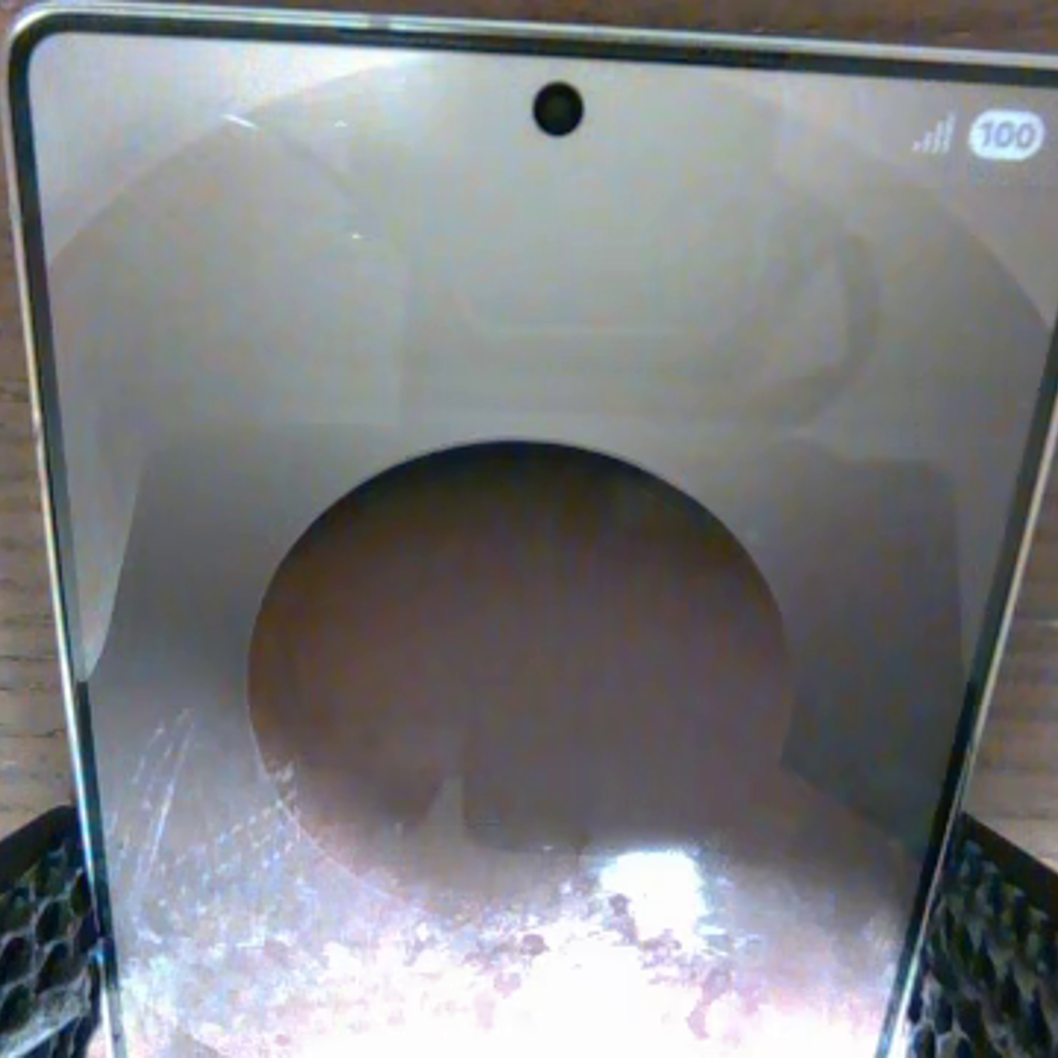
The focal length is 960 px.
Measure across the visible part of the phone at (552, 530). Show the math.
Real size ≈ 8.4 cm
Endpoints: (51, 530), (1027, 530)
Apparent size = 1027 - 51 = 976 px
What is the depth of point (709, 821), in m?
0.090
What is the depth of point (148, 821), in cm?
9.0
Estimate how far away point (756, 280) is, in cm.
7.4
